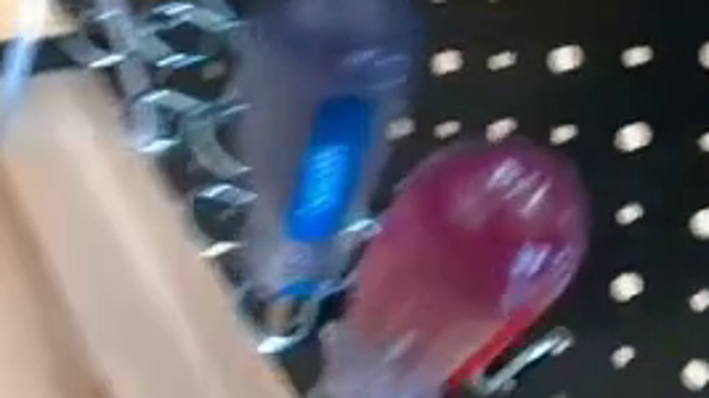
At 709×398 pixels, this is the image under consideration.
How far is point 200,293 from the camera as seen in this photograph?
0.363m

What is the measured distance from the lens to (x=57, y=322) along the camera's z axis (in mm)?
320

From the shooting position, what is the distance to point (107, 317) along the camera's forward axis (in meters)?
0.333

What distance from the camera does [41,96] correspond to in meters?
0.391

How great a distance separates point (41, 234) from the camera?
1.126 feet

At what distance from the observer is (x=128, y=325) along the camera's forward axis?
0.335 m

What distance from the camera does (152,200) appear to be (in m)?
0.384

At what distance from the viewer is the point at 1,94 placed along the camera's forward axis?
38.1 cm
